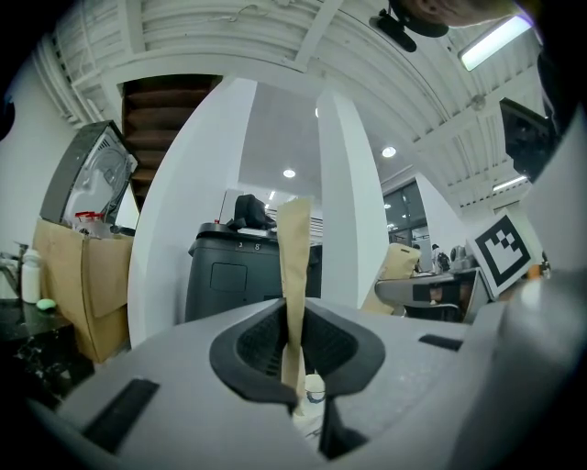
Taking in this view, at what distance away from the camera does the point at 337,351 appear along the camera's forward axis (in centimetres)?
6.1

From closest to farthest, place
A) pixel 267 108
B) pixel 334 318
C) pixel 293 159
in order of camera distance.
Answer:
pixel 334 318 → pixel 267 108 → pixel 293 159

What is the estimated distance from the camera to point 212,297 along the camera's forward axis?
519 millimetres

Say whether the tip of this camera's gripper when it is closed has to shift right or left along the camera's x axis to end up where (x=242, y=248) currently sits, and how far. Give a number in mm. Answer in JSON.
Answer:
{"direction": "left", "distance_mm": 238}

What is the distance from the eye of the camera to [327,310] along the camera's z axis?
8.3 centimetres

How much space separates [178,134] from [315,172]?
5465 mm

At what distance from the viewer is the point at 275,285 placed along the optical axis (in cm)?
64.5

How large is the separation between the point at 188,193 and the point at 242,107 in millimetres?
1547

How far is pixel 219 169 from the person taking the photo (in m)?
1.262

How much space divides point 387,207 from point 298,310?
697.6 cm

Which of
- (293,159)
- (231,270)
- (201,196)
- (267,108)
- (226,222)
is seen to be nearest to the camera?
(231,270)

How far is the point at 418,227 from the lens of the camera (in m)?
4.103

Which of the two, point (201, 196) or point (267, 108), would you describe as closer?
point (201, 196)

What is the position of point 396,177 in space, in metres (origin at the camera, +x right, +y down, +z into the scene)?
(4.332, -2.318, 4.735)

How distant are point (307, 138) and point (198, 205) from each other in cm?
442.7

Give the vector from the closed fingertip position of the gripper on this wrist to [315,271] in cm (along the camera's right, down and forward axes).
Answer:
(15.0, 21.2, 83.0)

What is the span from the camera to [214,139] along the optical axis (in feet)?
2.785

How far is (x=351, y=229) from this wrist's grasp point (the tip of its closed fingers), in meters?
0.450

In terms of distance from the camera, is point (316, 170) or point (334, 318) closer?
point (334, 318)

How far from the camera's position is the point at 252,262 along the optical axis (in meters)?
0.620

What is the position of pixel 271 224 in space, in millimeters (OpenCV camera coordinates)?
(-135, -56, 865)

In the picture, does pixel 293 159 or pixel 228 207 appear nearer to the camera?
pixel 228 207

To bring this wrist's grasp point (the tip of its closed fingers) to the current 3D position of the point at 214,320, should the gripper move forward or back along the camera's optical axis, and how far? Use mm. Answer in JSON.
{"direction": "back", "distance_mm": 44}

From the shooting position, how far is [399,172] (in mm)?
4607

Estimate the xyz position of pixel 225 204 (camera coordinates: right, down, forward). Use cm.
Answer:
(-92.9, -40.3, 178.7)

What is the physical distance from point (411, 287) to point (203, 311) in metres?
0.697

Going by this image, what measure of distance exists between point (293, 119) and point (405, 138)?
341.0cm
